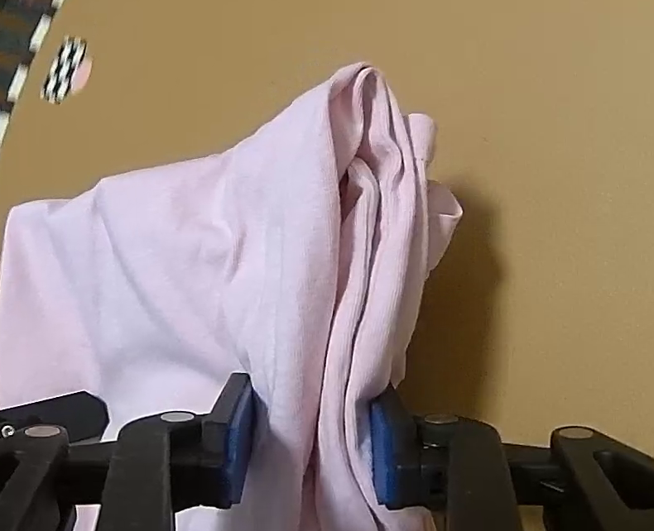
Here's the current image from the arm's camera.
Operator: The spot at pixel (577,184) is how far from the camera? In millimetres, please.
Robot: 186
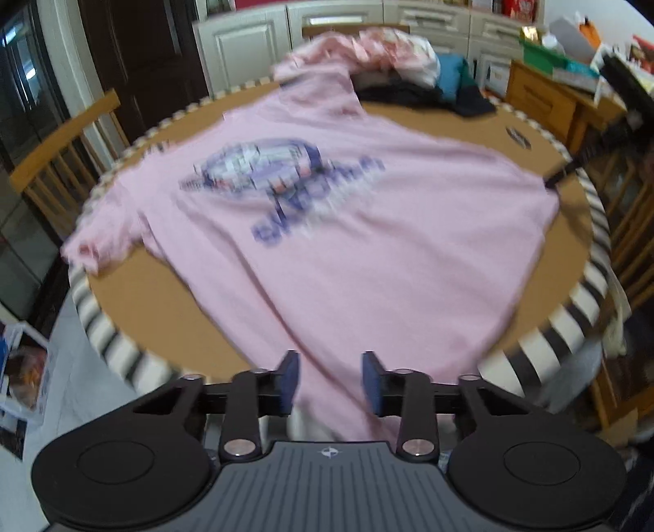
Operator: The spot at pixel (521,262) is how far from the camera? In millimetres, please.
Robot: 238
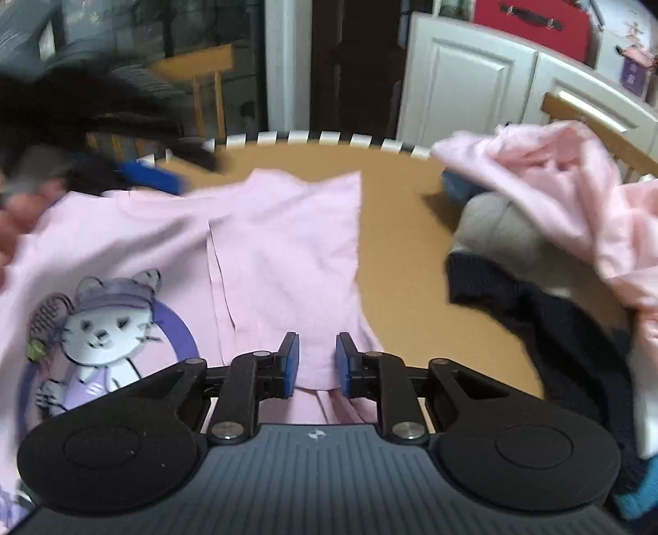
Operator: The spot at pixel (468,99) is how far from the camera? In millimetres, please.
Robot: 845
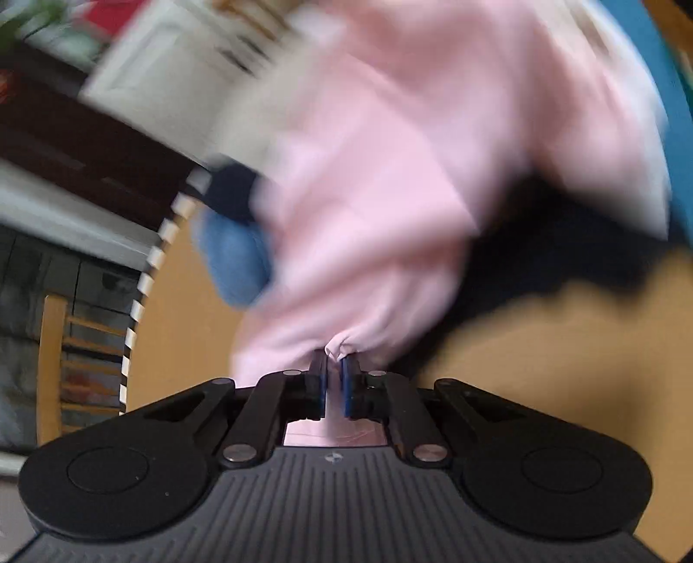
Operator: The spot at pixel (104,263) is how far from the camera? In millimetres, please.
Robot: 1952
